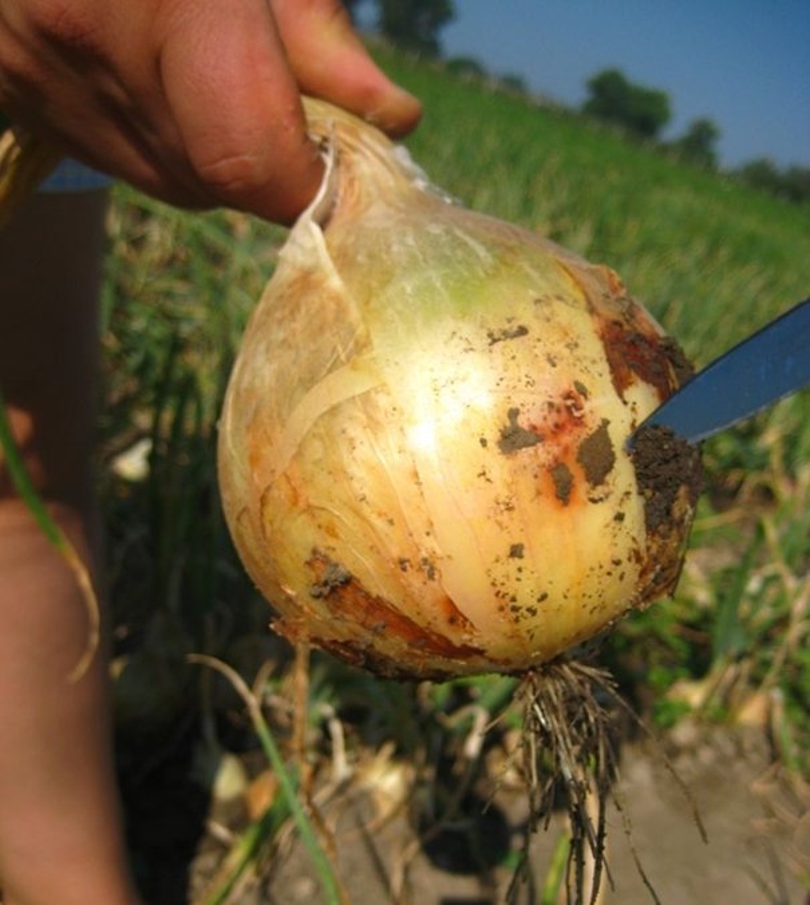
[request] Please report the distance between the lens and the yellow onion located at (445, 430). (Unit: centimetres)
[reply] 27.5 cm
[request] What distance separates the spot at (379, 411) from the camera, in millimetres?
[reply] 279 mm
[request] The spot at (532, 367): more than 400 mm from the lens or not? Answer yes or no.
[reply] no
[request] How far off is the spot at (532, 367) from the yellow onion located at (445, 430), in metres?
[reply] 0.019 m
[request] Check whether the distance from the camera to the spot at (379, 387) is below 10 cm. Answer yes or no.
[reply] no
